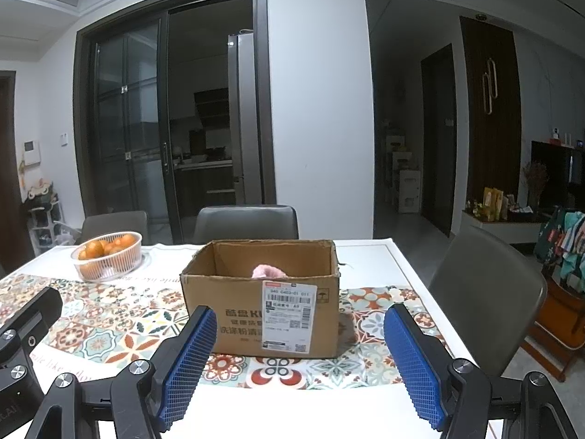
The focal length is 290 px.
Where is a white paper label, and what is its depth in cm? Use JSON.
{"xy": [288, 305], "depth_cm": 38.6}
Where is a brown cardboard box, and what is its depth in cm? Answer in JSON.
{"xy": [216, 280], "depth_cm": 38.0}
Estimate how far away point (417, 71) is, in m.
3.146
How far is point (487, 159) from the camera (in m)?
2.192
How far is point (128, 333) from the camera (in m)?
0.471
